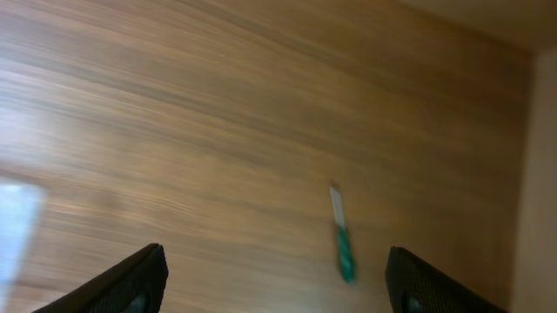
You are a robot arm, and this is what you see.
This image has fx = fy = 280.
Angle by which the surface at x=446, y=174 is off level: 0°
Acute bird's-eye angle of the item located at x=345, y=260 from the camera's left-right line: 78°
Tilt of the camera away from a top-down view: 15°
